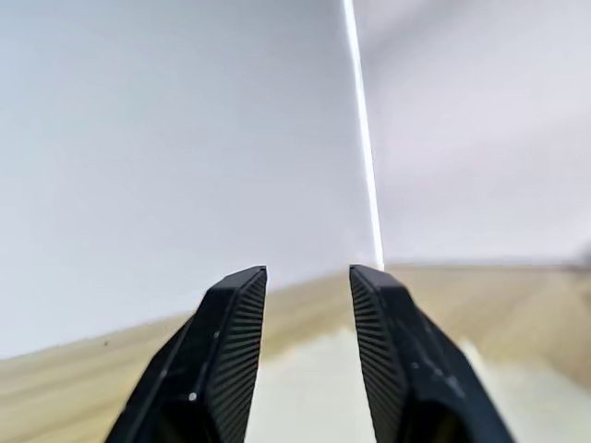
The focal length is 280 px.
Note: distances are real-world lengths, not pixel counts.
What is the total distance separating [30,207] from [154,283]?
0.829ft

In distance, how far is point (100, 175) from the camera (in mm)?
545

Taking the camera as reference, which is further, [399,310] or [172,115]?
[172,115]

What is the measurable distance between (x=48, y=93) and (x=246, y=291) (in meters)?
0.659

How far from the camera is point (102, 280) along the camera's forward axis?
556 mm

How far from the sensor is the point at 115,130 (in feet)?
1.825

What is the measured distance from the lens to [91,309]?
1.799 feet

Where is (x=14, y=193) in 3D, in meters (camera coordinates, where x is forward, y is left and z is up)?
(0.469, 0.486, 0.077)

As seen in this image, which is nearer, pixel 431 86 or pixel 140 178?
pixel 140 178

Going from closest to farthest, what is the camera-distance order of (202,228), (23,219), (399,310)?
(399,310) < (23,219) < (202,228)

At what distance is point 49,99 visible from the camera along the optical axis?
49.1 centimetres

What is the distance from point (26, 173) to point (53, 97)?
0.145 metres

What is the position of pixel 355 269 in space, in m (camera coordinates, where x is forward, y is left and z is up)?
(0.088, -0.017, -0.010)

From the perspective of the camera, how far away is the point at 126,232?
577mm

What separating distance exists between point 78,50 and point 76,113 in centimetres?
11.8

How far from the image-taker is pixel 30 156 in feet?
1.572

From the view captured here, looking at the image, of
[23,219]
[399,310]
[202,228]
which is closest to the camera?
[399,310]

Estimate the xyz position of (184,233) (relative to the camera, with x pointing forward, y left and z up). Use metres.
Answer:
(0.647, 0.269, 0.010)

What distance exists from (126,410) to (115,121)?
658mm

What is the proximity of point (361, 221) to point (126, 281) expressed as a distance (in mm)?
790

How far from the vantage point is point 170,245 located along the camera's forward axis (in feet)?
2.072

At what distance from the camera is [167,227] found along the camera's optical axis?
0.625 m

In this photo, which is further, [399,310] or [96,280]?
[96,280]
